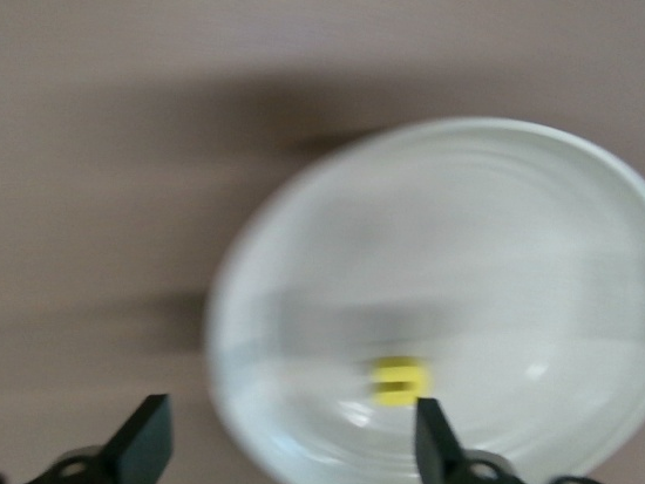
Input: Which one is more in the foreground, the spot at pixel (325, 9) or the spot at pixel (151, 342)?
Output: the spot at pixel (325, 9)
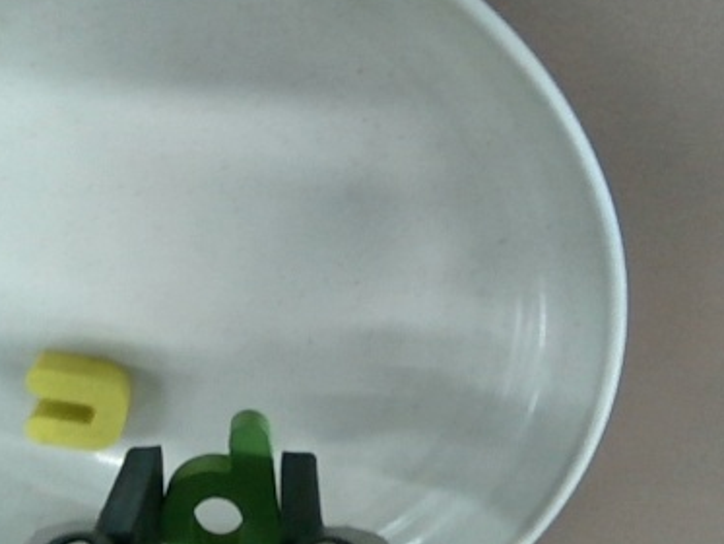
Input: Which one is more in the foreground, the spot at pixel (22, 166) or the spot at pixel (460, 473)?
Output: the spot at pixel (22, 166)
